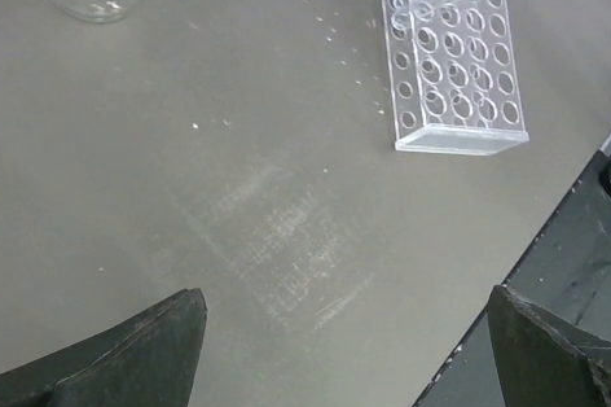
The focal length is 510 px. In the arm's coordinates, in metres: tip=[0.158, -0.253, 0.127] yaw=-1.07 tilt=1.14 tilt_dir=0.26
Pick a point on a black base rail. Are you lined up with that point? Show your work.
Black base rail: pixel (541, 354)
Spot straight below the gripper: (244, 319)
Offset right in the picture ≈ 0.020 m
Offset up in the picture ≈ -0.015 m
Picture right, in the arm's axes = (cos(yaw), sin(yaw)) = (cos(-1.07), sin(-1.07)) = (0.480, -0.877)
Picture up, in the arm's axes = (-sin(yaw), cos(yaw)) = (0.877, 0.480)
Move = offset right × picture right + offset up × picture up = 0.020 × (0.480, -0.877) + (-0.015) × (0.877, 0.480) = (-0.004, -0.025) m
Goal = tip + move = (0.158, -0.253) + (-0.004, -0.025) = (0.154, -0.278) m
Distance to move = √((-0.004)² + (-0.025)²) = 0.025 m
Lined up (within 0.02 m)? 0.025 ≥ 0.02, so no
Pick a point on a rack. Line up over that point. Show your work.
Rack: pixel (453, 55)
Spot straight below the gripper: (244, 319)
Offset right in the picture ≈ 0.108 m
Offset up in the picture ≈ 0.152 m
Picture right, in the arm's axes = (cos(yaw), sin(yaw)) = (cos(-1.07), sin(-1.07)) = (0.480, -0.877)
Picture up, in the arm's axes = (-sin(yaw), cos(yaw)) = (0.877, 0.480)
Move = offset right × picture right + offset up × picture up = 0.108 × (0.480, -0.877) + 0.152 × (0.877, 0.480) = (0.185, -0.022) m
Goal = tip + move = (0.158, -0.253) + (0.185, -0.022) = (0.343, -0.275) m
Distance to move = √(0.185² + (-0.022)²) = 0.186 m
Lined up before moving (within 0.02 m)? 0.186 ≥ 0.02, so no
